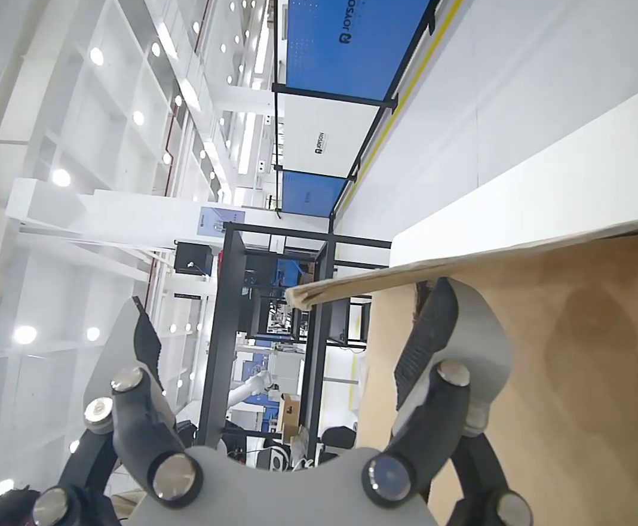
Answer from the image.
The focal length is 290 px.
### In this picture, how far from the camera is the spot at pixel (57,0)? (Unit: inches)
110.3 in

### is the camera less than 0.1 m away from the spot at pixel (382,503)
Yes

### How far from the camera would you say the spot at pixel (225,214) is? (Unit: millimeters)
3458 mm

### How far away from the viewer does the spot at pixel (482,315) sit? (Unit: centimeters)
8.6 cm

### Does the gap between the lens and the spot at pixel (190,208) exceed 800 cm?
No

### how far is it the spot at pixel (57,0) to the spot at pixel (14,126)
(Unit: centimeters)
161.5 cm

